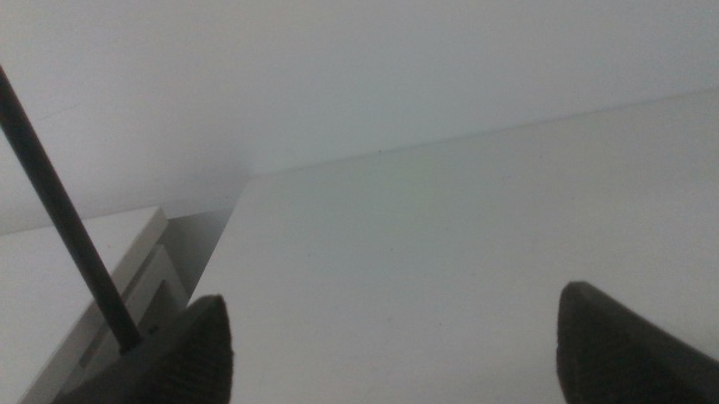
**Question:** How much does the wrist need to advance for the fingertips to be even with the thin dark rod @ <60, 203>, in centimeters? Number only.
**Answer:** 28.3

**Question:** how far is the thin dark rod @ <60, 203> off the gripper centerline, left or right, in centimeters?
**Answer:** 24.8 to the left

